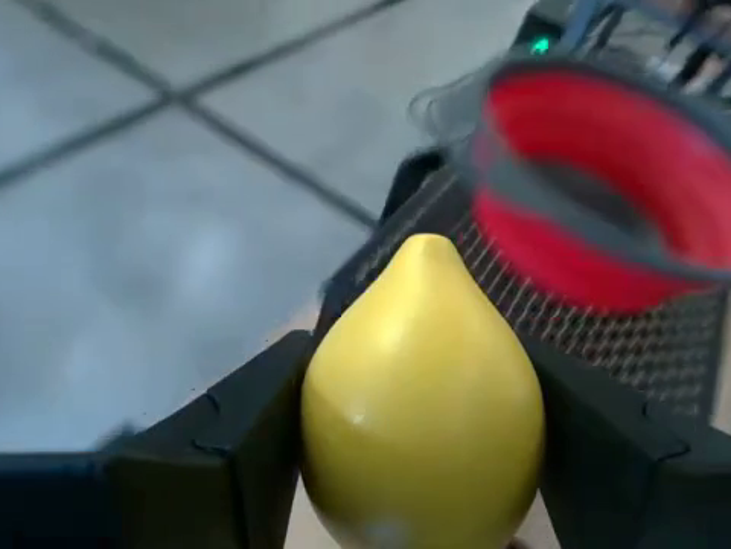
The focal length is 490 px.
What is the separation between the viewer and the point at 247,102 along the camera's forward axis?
198.4 centimetres

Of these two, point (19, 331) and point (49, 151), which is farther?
point (49, 151)

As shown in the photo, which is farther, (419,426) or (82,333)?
(82,333)

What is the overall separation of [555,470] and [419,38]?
2.888 metres

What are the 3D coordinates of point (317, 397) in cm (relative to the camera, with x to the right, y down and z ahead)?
(-0.8, 2.0, 7.9)

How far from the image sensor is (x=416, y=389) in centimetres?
7.1

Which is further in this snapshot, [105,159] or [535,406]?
[105,159]

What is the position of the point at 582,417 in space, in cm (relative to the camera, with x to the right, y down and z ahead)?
(3.4, 2.2, 7.6)

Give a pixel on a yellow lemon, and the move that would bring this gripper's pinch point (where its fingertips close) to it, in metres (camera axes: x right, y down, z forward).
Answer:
(422, 398), offset (-0.003, -0.002, -0.038)

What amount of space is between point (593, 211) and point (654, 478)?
319 mm

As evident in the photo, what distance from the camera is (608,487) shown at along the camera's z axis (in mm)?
71

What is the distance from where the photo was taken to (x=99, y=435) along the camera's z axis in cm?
109.9

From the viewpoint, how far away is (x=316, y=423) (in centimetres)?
7.8

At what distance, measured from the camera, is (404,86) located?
2318 millimetres

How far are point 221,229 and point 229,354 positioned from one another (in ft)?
1.453

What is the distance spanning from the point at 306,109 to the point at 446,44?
1.076 meters

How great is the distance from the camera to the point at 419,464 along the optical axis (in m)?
0.070

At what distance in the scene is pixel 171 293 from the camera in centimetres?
136.3
